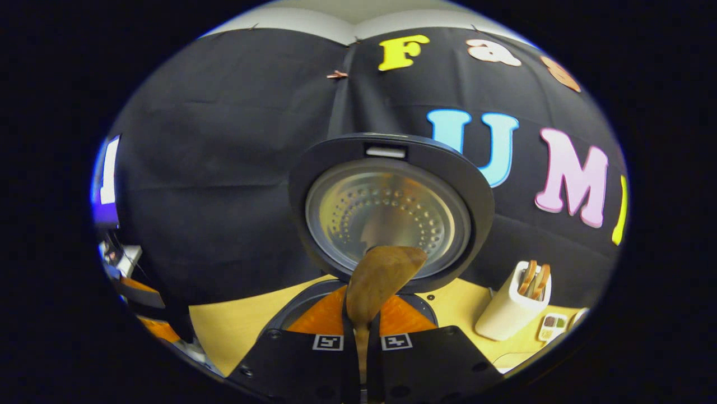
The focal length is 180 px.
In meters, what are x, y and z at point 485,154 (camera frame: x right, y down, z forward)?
(0.420, -0.199, 0.467)

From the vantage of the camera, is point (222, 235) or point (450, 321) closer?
point (450, 321)

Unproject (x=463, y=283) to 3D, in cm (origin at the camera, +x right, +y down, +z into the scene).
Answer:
(34.3, 28.6, 47.0)

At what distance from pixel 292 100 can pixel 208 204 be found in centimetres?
72.5

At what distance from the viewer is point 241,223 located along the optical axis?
766 millimetres

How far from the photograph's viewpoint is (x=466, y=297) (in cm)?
40.4

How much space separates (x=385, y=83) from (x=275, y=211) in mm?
918

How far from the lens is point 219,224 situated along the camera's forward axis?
0.681 m

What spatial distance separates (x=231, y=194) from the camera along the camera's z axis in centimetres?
69.6

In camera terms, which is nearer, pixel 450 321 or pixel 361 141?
pixel 361 141

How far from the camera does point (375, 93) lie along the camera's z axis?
0.690 metres

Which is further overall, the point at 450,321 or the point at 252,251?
the point at 252,251

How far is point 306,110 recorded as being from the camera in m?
0.810

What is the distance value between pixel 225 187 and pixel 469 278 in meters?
1.128

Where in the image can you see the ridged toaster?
(511, 307)

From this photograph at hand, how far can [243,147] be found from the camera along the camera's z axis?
67.1 centimetres

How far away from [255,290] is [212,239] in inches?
19.02

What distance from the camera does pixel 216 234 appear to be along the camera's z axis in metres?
0.674
